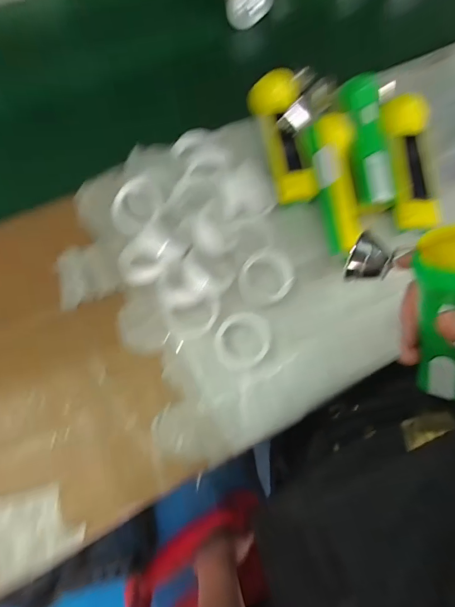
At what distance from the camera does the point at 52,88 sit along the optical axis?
0.633m

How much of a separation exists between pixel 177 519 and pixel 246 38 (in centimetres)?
109.2

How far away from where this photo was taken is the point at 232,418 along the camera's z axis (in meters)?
0.332

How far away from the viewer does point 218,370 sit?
1.129ft

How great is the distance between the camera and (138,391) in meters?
0.345

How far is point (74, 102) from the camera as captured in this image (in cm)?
65.9

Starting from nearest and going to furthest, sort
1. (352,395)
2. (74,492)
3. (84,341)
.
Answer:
(74,492) < (84,341) < (352,395)

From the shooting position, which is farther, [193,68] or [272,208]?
[193,68]

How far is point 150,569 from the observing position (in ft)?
2.584

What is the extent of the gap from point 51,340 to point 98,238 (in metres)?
0.121

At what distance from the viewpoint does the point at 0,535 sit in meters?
0.300

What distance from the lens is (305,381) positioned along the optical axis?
345mm

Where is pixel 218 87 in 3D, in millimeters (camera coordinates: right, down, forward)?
(-17, -433, 707)

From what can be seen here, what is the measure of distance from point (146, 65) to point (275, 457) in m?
0.728

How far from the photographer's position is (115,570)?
81.8 cm

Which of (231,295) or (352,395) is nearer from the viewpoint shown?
(231,295)

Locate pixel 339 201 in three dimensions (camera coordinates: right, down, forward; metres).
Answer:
(0.120, -0.109, 0.377)

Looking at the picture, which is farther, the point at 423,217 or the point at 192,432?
the point at 423,217

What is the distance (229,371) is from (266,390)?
0.135 ft

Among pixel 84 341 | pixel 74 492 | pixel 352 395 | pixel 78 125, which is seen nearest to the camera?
pixel 74 492

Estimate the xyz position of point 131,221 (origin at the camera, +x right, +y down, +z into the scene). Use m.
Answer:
(-0.107, -0.092, 0.392)

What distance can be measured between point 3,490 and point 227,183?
357mm

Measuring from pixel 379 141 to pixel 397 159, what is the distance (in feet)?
0.129
